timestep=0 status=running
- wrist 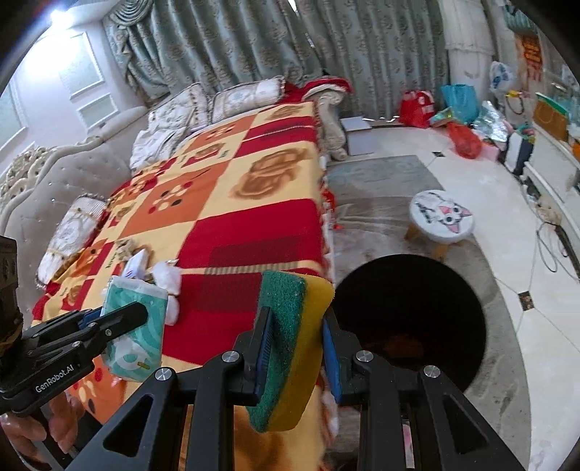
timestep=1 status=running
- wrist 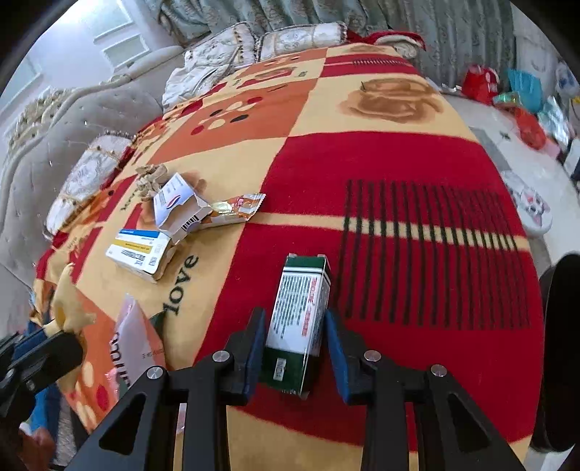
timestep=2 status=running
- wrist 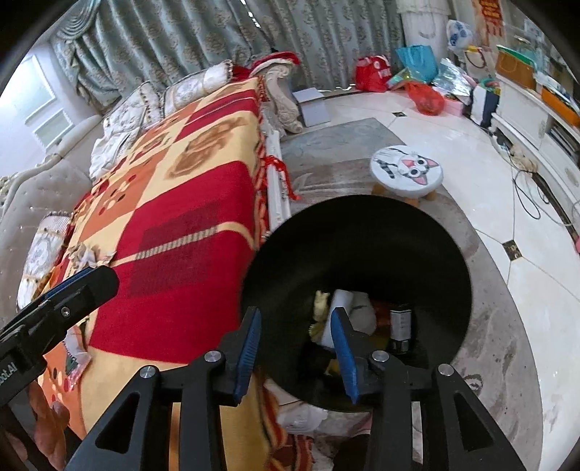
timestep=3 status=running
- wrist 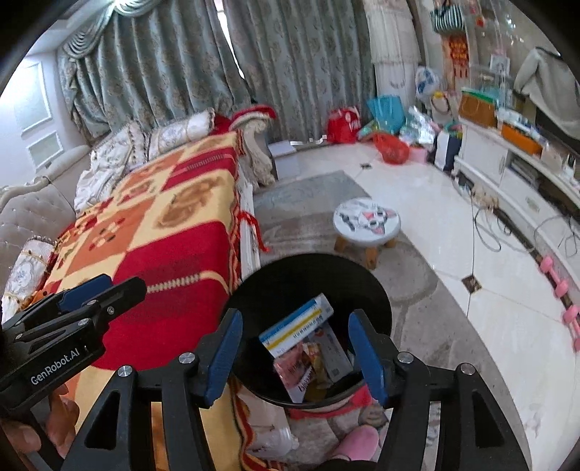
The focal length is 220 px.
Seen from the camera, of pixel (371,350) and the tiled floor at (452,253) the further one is the tiled floor at (452,253).
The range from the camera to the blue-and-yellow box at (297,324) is 13.7 in.
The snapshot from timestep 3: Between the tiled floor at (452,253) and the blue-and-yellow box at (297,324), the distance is 34.5 in.
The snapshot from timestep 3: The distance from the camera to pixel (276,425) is 15.5 in.
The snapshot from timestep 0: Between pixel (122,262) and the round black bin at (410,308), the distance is 23.4 in.
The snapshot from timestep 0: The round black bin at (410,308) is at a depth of 11.6 in.
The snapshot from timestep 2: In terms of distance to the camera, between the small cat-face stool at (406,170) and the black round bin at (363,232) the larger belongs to the small cat-face stool.
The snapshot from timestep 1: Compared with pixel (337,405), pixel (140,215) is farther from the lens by 6.4 in.
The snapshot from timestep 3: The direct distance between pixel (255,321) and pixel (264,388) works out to 4.2 in.
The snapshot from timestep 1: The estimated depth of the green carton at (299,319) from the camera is 4.1 in.
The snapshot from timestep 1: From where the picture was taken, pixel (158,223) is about 6.7 in away.
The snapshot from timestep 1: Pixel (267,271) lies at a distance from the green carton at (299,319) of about 2.1 in.
